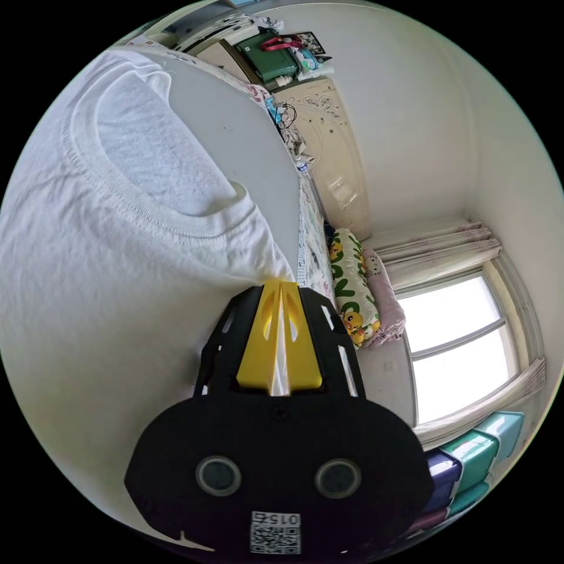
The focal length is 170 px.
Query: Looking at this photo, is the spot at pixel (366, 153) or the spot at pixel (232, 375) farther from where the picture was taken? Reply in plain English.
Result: The spot at pixel (366, 153) sits farther back.
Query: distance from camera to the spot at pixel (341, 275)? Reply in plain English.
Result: Estimated at 4.3 feet.
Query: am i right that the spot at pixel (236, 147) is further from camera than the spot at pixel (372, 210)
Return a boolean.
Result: False
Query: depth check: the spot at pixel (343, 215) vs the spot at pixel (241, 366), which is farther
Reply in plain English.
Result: Farther: the spot at pixel (343, 215)
